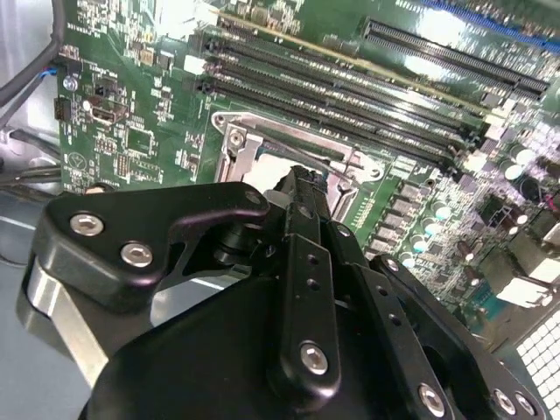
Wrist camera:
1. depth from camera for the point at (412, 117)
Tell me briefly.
The depth of the point at (412, 117) is 18.0 cm.
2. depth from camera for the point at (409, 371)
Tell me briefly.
From the viewpoint of this photo, the point at (409, 371) is 6.9 cm away.
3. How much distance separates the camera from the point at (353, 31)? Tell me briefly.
The point at (353, 31) has a depth from the camera of 16.5 cm.
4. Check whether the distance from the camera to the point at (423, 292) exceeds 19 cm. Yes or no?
No.
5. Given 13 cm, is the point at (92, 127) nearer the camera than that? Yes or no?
No.
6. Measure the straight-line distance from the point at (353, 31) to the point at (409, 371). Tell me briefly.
The 3D distance between the point at (353, 31) and the point at (409, 371) comes to 15.2 cm.
